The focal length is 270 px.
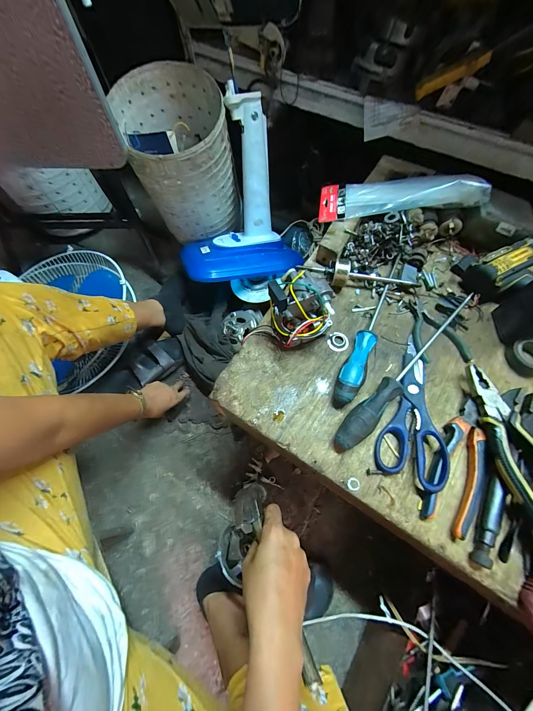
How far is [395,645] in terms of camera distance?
43.0 centimetres

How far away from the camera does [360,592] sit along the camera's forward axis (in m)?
0.532

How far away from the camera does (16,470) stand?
0.342m

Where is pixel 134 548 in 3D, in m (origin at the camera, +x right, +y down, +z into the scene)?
(-0.280, 0.409, 0.571)

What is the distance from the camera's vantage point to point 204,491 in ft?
2.025

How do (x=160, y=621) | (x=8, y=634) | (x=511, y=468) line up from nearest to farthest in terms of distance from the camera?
(x=8, y=634)
(x=511, y=468)
(x=160, y=621)

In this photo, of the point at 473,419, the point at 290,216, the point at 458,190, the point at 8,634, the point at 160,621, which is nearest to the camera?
the point at 8,634

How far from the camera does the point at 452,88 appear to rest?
461 millimetres

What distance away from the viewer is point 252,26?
510 millimetres

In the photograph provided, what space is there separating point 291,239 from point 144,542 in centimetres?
84.3

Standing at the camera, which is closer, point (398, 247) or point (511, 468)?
point (511, 468)

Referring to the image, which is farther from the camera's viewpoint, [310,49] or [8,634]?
[310,49]

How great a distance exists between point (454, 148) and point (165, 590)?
40.48 inches

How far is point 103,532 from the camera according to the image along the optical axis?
58.1 centimetres

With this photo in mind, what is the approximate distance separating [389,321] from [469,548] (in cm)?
29.6

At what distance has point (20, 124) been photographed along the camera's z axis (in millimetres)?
506

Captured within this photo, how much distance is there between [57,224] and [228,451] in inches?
30.95

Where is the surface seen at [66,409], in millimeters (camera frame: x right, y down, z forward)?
(-255, 69, 343)

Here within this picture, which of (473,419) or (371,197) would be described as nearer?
(473,419)

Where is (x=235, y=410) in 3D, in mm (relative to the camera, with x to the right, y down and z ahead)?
(-43, 76, 369)

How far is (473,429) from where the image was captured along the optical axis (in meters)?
0.339

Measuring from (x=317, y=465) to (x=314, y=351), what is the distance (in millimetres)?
159

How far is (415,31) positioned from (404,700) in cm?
105.2
